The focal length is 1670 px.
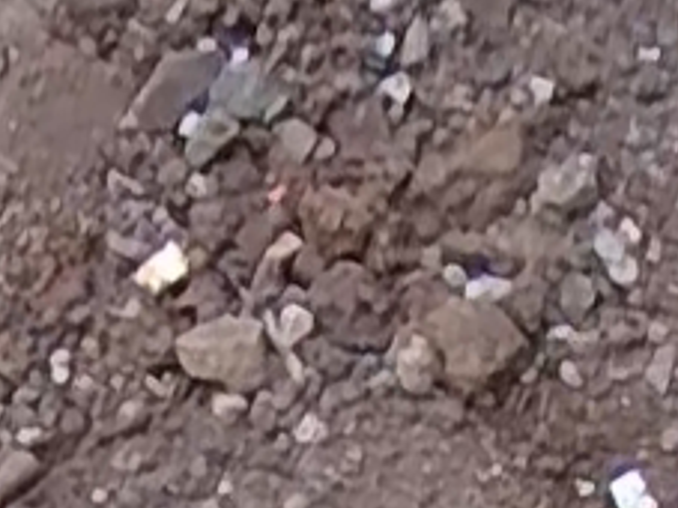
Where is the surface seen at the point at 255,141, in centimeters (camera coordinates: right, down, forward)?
(-4.6, -6.3, 96.2)

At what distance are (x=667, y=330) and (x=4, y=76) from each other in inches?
16.05

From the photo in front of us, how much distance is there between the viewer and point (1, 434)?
36.57 inches

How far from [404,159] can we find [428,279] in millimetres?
76

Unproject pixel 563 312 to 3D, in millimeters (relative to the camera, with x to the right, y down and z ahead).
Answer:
(122, 32, 907)

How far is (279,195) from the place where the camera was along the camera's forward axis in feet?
3.12

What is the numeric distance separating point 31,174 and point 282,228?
14.5 centimetres

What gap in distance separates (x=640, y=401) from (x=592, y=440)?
3.4cm

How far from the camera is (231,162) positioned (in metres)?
0.96

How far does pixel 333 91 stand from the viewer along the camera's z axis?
0.97m

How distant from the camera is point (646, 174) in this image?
0.94 metres

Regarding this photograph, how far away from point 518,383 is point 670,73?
21.4 cm

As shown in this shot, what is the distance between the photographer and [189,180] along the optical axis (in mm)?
962

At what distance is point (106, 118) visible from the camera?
38.71 inches

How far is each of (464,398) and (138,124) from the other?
0.825 ft

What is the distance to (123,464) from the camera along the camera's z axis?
923mm

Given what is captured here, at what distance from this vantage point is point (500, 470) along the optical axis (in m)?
0.88

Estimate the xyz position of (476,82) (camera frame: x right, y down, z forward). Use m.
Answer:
(0.078, -0.098, 0.956)
